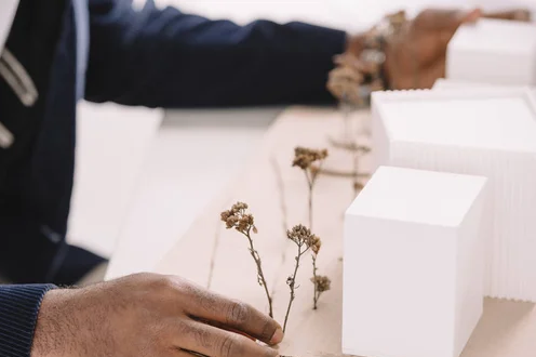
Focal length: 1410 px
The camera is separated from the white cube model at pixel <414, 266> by 0.96 m.
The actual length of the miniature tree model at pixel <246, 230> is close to 0.09 m.
